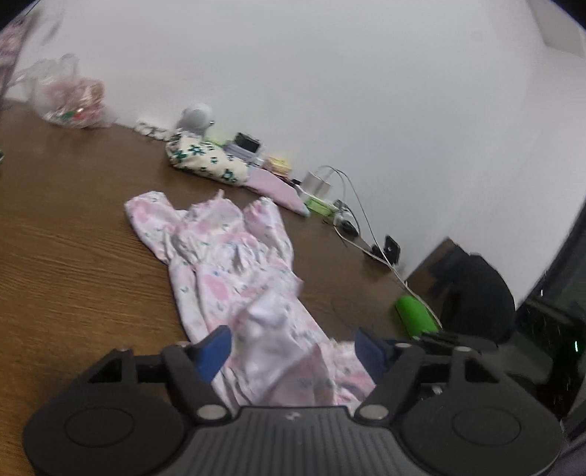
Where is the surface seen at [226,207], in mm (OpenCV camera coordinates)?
(-71, -33, 292)

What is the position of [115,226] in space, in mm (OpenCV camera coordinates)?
(-193, -17, 260)

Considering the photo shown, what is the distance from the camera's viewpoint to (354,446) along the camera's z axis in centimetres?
4.3

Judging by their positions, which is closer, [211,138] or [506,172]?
[211,138]

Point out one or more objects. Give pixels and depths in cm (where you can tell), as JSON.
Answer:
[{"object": "folded pink cloth", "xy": [275, 189], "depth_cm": 65.4}, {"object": "folded green-flowered cloth", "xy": [205, 159], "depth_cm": 50.5}, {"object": "pink floral garment", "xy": [227, 265], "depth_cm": 27.3}, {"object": "brown wood-grain bench", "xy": [71, 235], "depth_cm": 20.6}, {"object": "bright green cylinder", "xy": [416, 313], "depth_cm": 45.4}, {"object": "plastic bag", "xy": [71, 98]}]

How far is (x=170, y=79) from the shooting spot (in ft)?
1.941

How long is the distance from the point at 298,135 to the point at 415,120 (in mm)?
467

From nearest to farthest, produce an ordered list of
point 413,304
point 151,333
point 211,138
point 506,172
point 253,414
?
1. point 253,414
2. point 151,333
3. point 413,304
4. point 211,138
5. point 506,172

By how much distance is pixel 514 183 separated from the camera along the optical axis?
40.46 inches

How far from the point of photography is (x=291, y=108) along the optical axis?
0.756 m

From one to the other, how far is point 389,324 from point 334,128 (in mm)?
646

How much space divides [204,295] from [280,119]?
0.674 metres

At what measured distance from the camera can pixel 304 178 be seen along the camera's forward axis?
0.892 m

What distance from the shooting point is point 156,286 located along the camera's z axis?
8.90 inches

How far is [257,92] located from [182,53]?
0.788 feet

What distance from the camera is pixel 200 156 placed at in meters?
0.499

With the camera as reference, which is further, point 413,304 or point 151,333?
point 413,304

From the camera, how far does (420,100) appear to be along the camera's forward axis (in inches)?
33.97
